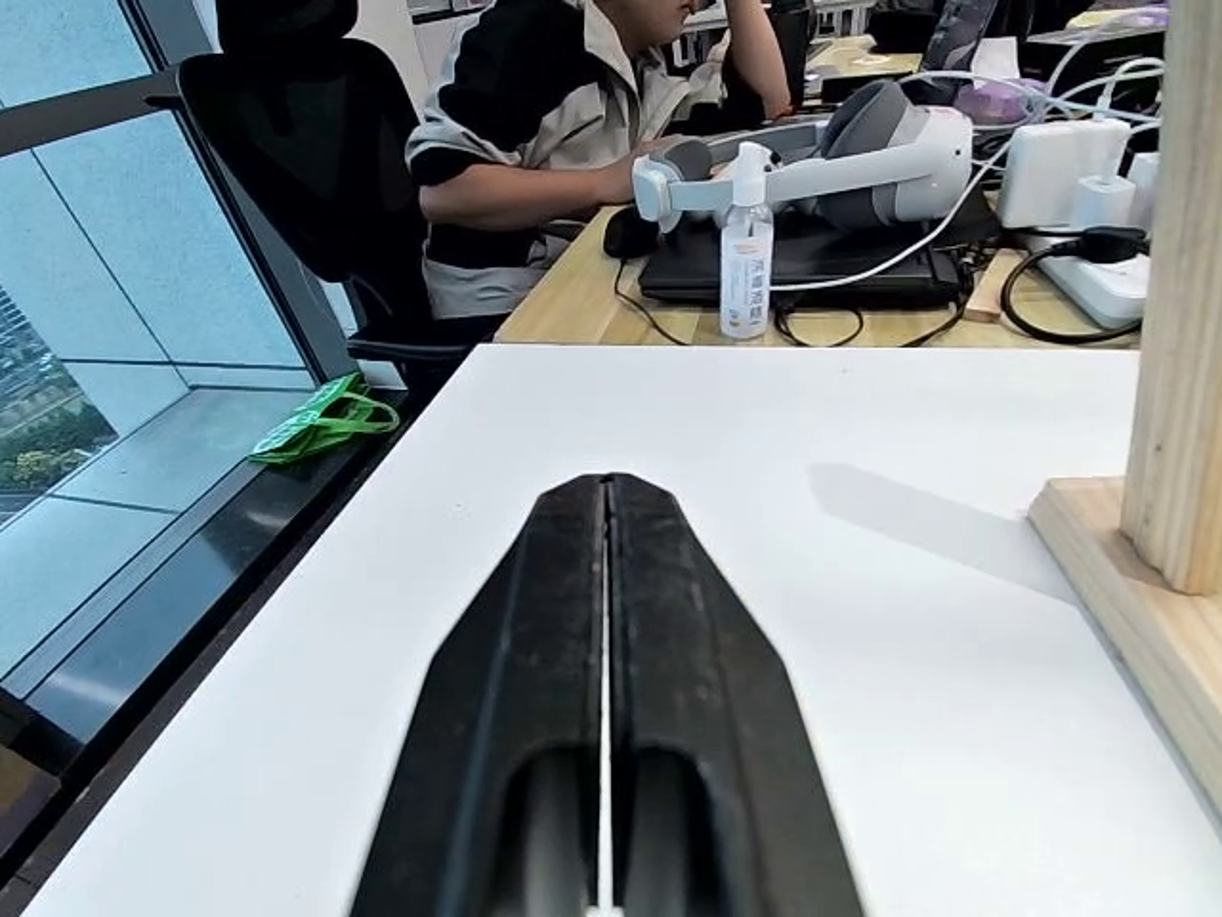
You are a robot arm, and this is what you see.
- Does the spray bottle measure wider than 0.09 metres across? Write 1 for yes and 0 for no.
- 0
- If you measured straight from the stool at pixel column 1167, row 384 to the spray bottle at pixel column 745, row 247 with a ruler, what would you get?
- 0.29 metres
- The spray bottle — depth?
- 0.43 metres
